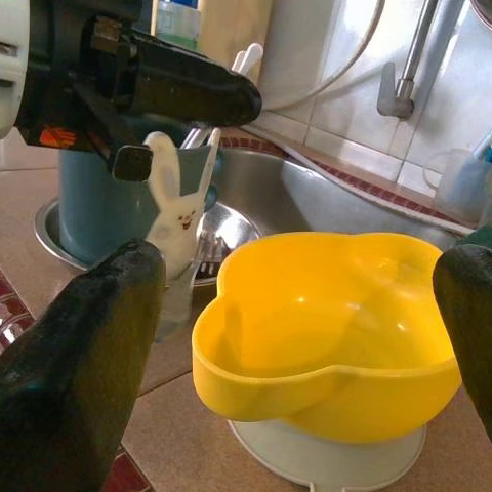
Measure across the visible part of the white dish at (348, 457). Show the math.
Physical size ≈ 7.3 cm
Opposite edges: (250, 454), (415, 460)
Apparent size = √((415 - 250)² + (460 - 454)²) = 165 px
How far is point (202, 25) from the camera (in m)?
0.62
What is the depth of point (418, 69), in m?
0.60
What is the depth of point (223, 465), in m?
0.17
